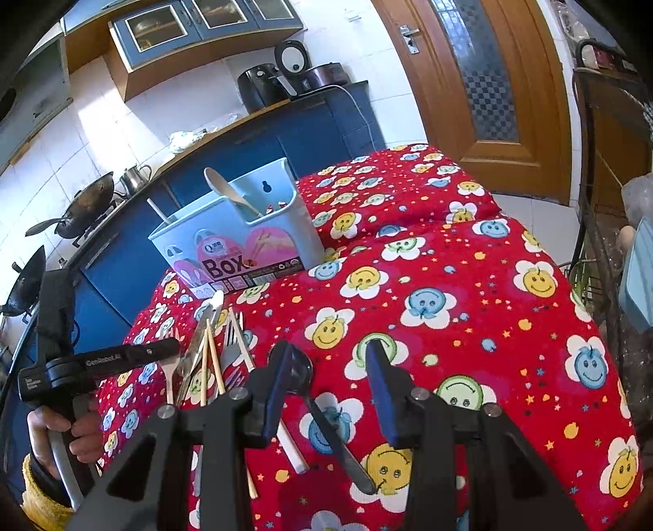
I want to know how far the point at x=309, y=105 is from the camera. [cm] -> 92.3 centimeters
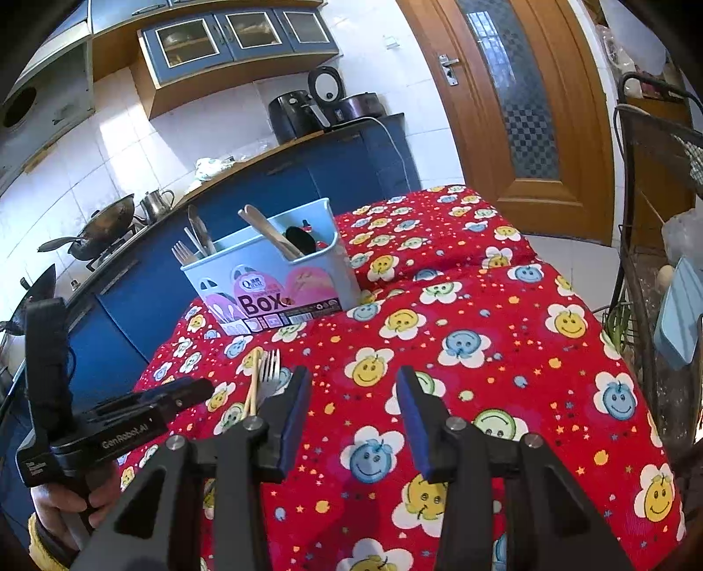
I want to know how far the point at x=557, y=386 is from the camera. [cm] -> 12.6 centimeters
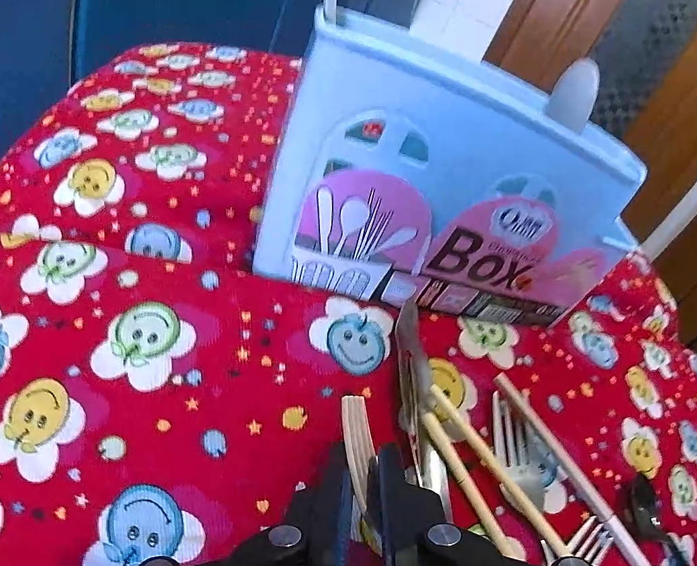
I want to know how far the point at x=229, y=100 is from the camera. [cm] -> 29.7 centimeters
